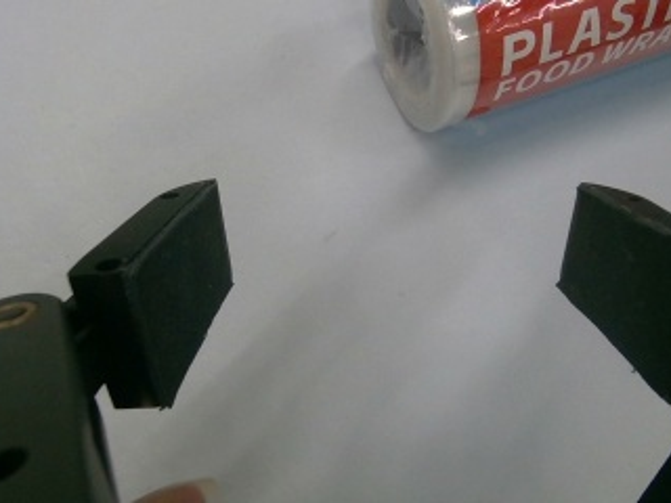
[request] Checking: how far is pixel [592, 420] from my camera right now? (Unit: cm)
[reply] 14.5 cm, roughly.
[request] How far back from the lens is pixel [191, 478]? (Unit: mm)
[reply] It's 135 mm away.
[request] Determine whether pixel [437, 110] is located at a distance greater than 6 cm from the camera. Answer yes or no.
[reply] yes
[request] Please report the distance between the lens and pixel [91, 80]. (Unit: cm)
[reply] Maybe 17.4 cm.
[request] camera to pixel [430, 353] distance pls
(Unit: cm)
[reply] Close to 15.0 cm.
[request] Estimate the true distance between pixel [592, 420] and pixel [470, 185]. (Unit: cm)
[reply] About 9.2 cm, straight-line.
